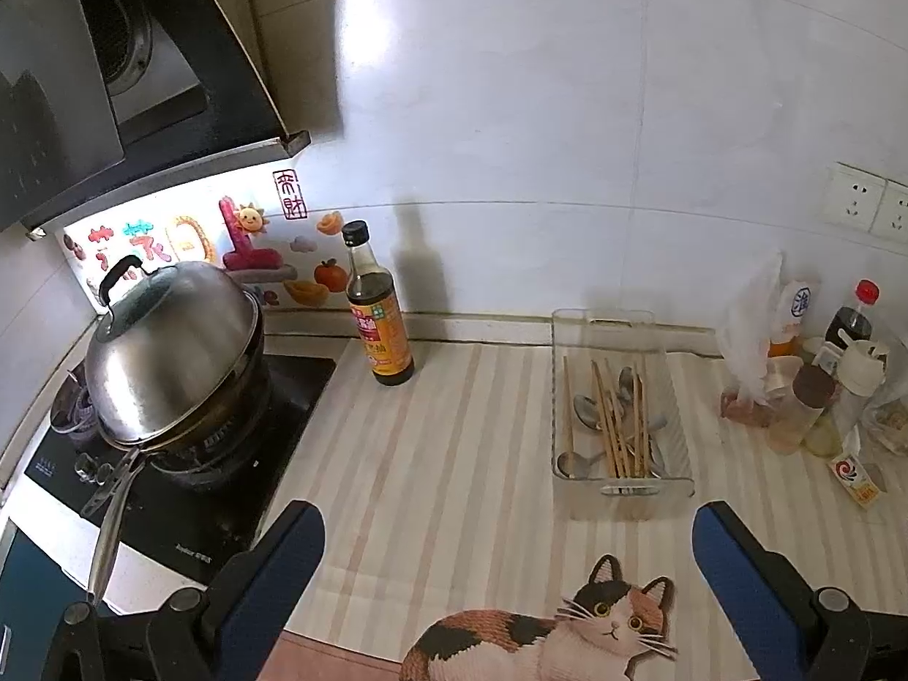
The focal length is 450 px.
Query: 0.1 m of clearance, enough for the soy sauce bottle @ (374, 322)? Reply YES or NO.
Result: YES.
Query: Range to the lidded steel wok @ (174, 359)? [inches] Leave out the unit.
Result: 15.9
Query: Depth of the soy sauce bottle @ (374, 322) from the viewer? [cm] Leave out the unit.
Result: 53.8
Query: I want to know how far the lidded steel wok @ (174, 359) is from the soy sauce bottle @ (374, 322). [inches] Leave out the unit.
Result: 10.0
